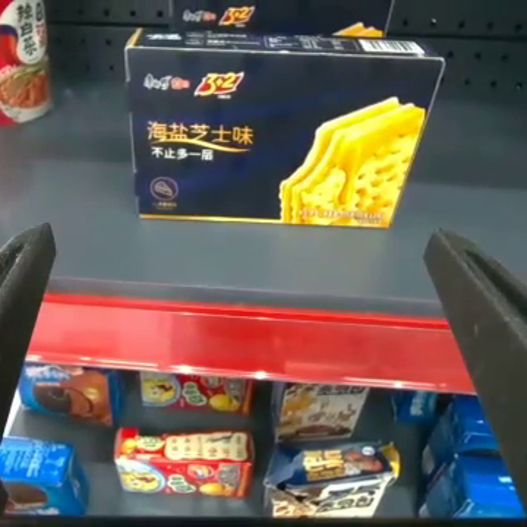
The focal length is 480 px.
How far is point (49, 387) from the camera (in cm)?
57.6
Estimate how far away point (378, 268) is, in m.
0.263
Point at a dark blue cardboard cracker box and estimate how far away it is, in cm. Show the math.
Pixel: (278, 119)
Edge pixels: (278, 223), (285, 37)
Apparent span = sqrt((285 - 278)^2 + (223 - 37)^2) = 186 px
True span: about 10.0 cm
Depth = focal length * true span / apparent span = 480 * 10.0 / 186 = 25.8 cm
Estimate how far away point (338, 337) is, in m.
0.238
